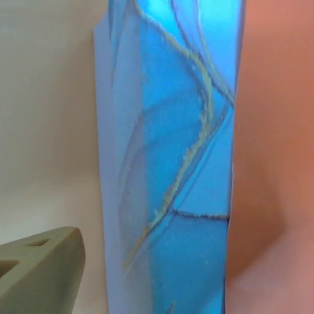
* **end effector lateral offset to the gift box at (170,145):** 0.007 metres left
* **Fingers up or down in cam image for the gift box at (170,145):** up
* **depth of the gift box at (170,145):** 0.078 metres
